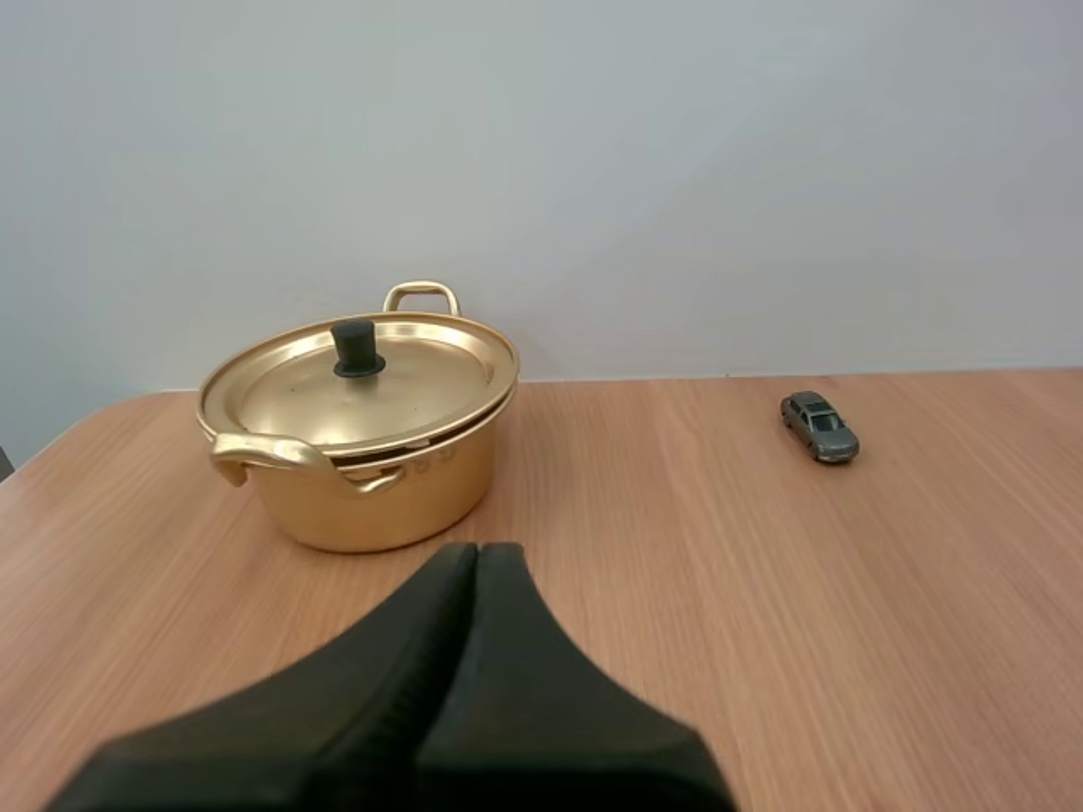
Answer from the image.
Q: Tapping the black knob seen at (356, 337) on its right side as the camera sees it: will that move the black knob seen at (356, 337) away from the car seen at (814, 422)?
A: yes
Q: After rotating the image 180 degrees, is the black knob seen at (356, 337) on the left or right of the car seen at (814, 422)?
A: right
